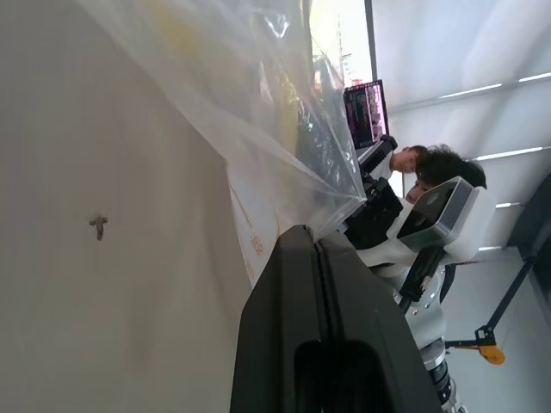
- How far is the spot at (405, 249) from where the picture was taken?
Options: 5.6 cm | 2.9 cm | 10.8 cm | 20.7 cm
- 20.7 cm
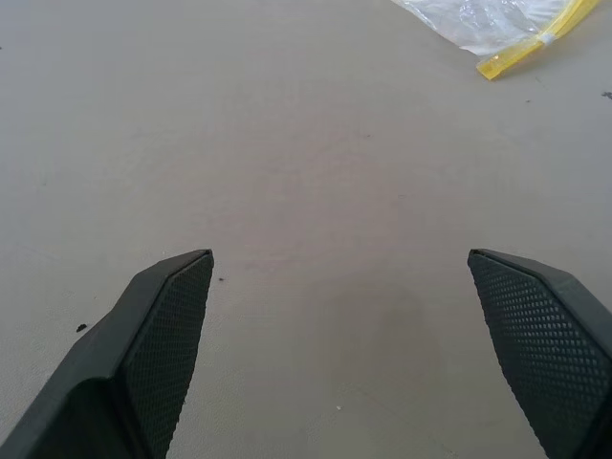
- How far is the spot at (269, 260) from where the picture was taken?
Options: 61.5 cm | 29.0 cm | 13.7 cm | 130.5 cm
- 13.7 cm
